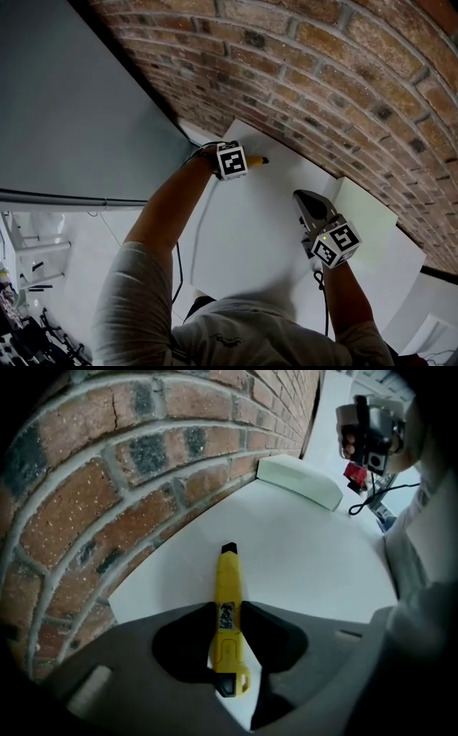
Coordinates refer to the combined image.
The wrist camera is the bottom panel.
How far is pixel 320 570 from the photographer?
5.27 inches

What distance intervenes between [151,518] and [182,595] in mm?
109

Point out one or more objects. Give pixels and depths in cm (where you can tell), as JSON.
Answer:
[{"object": "rough brick wall", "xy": [107, 477]}, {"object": "utility knife", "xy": [229, 616], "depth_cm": 9.8}, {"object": "smooth matt white table", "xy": [307, 563], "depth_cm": 14.1}]

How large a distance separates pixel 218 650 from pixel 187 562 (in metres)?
0.108

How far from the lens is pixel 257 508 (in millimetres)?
210

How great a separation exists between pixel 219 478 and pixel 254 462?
150 millimetres

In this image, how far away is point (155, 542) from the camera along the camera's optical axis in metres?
0.147

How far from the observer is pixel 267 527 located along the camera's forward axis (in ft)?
0.589

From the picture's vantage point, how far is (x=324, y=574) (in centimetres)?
12.9

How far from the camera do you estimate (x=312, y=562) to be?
142mm

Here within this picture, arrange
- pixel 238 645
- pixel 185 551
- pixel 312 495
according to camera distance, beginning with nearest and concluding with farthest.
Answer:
pixel 238 645 < pixel 185 551 < pixel 312 495

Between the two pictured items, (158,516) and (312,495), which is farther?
(312,495)

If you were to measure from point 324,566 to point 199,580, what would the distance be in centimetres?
18.7

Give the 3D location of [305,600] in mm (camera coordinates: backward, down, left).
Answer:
(-111, 60, -94)

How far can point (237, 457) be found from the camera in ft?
0.611

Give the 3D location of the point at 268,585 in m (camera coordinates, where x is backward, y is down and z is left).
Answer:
(-0.123, 0.041, -0.046)

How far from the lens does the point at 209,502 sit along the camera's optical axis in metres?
0.202

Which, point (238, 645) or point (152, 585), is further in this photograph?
point (152, 585)
